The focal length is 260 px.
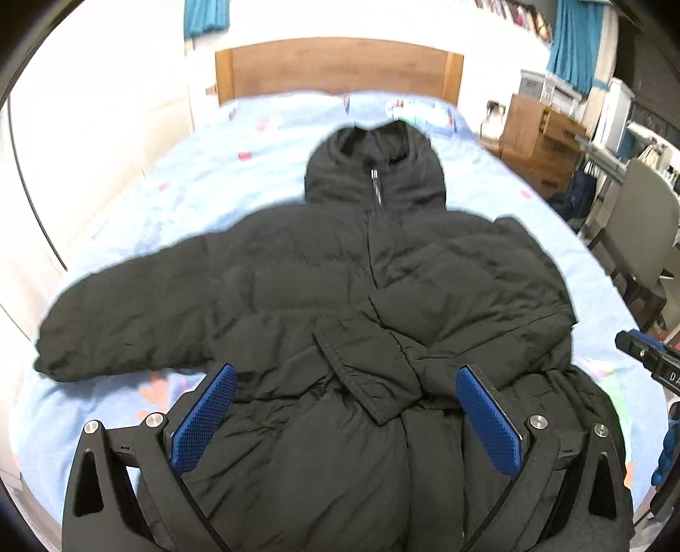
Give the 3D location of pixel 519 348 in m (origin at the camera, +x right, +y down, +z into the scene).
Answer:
(0.172, 0.059, 0.210)

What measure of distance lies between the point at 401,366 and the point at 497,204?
0.56 m

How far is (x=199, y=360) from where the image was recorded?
250mm

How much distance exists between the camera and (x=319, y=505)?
0.453 ft

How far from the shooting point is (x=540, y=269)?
10.69 inches

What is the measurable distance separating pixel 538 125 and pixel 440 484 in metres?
1.87

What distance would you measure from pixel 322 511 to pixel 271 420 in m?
0.09

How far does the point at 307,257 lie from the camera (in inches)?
13.52

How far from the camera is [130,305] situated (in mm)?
258

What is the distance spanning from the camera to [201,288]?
0.29 metres

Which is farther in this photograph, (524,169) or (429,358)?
(524,169)

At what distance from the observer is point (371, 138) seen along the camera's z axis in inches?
22.41

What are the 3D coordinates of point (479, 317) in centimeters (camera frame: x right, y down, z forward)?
(13.2, 2.8, 23.1)

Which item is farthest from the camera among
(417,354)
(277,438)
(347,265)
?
(347,265)

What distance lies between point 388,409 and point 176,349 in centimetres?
23.1

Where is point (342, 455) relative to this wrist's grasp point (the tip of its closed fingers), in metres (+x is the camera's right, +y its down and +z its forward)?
(-0.001, 0.092, 0.038)

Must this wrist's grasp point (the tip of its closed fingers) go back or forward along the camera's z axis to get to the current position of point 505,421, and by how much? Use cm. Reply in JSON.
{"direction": "back", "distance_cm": 6.7}

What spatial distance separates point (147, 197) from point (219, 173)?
0.22 meters

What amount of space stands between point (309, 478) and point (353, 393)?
8.2 cm

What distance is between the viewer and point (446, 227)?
396 mm

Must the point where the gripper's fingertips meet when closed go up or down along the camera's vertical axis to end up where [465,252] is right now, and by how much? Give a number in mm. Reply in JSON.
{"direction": "up", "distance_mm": 75}

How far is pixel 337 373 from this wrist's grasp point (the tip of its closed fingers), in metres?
0.10

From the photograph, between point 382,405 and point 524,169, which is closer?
point 382,405

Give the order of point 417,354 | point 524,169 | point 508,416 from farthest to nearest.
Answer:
1. point 524,169
2. point 417,354
3. point 508,416

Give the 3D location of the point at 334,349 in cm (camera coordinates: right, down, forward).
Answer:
(-0.9, 5.6, 23.3)

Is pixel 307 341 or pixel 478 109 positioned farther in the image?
pixel 478 109

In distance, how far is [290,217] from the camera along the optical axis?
376 millimetres
